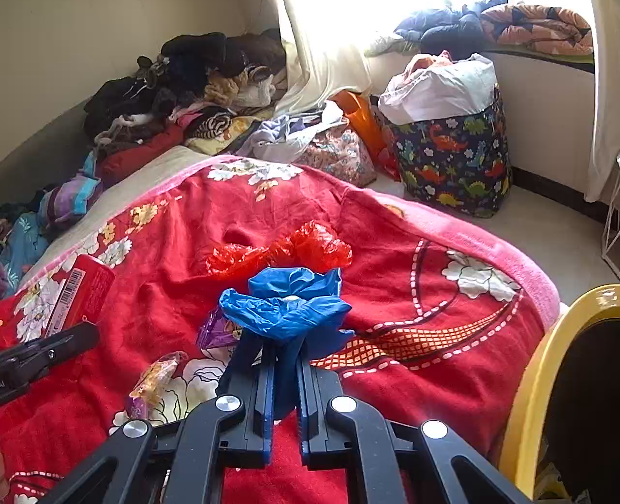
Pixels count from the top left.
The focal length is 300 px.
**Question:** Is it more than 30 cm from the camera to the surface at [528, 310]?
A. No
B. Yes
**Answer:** A

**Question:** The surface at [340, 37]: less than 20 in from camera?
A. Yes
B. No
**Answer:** B

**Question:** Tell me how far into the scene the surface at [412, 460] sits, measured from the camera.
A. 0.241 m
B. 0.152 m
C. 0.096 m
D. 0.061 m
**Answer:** D

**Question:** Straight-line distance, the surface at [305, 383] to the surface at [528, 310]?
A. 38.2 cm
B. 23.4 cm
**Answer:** B

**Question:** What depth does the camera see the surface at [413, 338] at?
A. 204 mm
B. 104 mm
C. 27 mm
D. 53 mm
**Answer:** A

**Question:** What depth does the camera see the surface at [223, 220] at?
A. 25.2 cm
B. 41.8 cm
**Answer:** B

